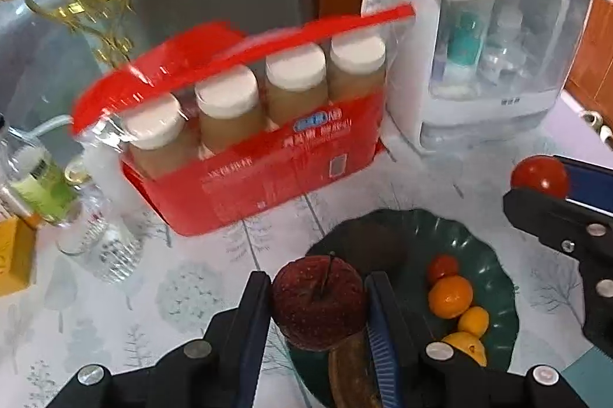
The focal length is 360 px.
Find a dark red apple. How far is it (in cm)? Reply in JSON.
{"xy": [318, 302], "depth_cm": 10.3}
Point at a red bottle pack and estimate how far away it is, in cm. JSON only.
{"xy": [256, 159], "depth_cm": 34.8}
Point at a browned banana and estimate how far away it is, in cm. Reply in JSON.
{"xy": [361, 387], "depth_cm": 27.5}
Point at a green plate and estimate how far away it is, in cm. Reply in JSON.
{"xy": [496, 264], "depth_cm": 35.2}
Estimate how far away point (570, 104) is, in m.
1.58
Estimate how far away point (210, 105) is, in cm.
28.7
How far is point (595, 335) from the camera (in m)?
0.06
